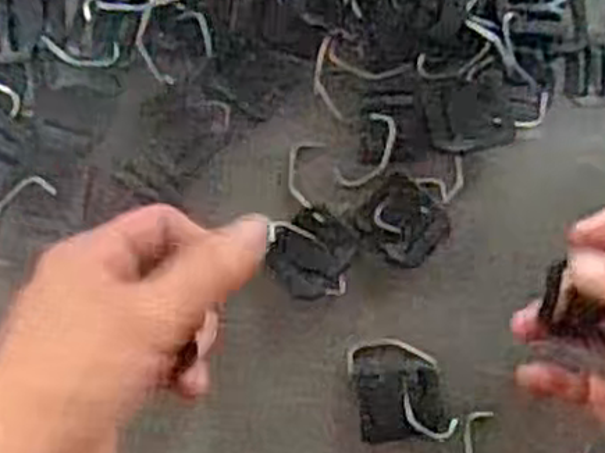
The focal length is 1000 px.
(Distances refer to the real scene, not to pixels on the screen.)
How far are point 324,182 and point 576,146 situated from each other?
10.8 cm

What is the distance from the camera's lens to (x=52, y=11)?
424 millimetres

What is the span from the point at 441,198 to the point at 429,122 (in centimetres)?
3.2

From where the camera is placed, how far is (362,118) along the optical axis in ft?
1.379

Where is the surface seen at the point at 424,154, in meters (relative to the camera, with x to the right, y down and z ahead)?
(0.051, -0.030, 0.418)

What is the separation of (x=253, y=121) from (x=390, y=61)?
63 mm

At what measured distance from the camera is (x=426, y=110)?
0.418 metres

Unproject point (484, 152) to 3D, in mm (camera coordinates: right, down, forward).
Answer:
(77, -31, 419)

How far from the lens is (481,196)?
41.7cm

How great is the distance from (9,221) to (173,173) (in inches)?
2.80

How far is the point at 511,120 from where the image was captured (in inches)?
16.52

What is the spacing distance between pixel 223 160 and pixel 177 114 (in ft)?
0.090

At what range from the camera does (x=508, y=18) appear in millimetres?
416

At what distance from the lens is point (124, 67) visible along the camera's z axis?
1.385 feet

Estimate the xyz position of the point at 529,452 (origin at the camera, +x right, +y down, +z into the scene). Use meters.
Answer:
(0.092, 0.092, 0.403)

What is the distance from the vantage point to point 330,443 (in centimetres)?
40.7

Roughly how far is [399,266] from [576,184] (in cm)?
8.3

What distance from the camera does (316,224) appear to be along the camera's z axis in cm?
41.2
